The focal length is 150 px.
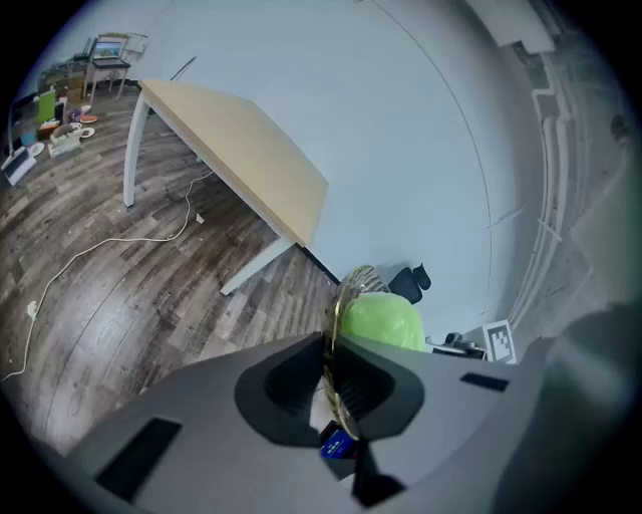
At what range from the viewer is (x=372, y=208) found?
134.8 centimetres

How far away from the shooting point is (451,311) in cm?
215.0

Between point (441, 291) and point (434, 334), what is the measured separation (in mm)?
1449

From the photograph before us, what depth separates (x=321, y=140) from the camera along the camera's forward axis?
104.7cm

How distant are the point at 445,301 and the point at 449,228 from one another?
1427 millimetres

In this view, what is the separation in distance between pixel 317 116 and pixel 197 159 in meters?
1.141

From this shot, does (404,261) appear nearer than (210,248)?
No

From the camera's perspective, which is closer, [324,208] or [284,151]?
[284,151]

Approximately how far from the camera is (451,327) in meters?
2.375

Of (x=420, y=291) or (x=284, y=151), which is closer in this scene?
(x=284, y=151)

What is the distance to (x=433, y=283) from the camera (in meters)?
1.813

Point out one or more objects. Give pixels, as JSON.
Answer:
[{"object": "cabbage", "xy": [381, 318]}]

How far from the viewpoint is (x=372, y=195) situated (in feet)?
4.185

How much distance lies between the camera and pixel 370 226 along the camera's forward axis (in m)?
1.459

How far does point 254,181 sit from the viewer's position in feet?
1.437

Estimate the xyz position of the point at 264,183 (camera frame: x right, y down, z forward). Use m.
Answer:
(-0.198, -0.257, 0.479)

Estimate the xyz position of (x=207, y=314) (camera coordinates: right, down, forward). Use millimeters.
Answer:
(-659, 335, 724)

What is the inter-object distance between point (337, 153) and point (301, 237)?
3.315ft
